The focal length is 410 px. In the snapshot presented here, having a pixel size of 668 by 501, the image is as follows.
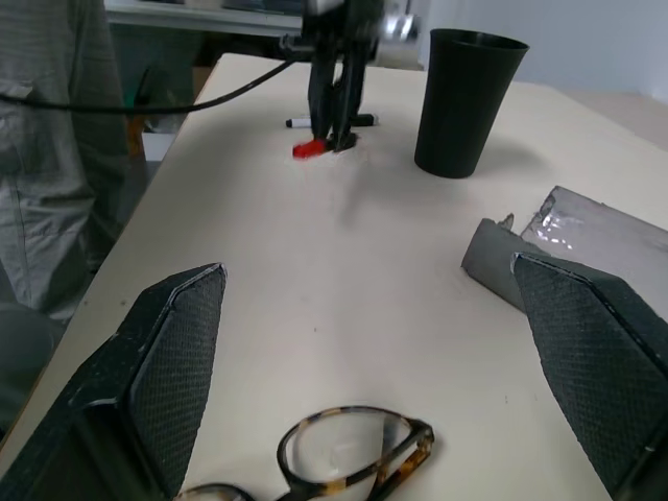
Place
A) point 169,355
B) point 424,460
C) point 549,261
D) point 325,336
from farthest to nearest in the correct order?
point 325,336 → point 424,460 → point 549,261 → point 169,355

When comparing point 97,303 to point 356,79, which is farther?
point 356,79

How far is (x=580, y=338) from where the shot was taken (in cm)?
7.5

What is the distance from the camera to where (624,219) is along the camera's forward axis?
0.275 metres

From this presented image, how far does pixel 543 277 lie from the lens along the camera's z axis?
0.287 feet

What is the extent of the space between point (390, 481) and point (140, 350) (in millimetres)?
126

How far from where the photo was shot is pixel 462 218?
0.325 meters

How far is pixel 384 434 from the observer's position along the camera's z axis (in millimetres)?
173

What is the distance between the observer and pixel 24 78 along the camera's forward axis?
2.003 feet

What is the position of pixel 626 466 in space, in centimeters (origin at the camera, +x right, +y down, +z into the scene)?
(4.7, 3.4, 6.4)

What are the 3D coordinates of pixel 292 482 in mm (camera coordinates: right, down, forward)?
(-13, 84, 148)

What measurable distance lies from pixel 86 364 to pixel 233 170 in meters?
0.305

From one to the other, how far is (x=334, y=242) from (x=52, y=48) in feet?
2.071

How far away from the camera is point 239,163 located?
36.2cm

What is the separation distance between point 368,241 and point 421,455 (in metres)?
0.153

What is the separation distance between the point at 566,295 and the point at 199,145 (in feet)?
1.190

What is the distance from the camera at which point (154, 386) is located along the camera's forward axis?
62 millimetres

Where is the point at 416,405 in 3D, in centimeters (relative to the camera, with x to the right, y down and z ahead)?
(4.0, 7.1, 18.6)

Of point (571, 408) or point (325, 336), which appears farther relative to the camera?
point (325, 336)

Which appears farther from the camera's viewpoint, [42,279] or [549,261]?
[42,279]

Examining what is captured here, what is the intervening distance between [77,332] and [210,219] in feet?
0.377

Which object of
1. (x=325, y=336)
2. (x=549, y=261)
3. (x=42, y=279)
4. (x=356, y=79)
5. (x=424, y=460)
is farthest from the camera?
(x=42, y=279)

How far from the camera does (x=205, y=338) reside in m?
0.084
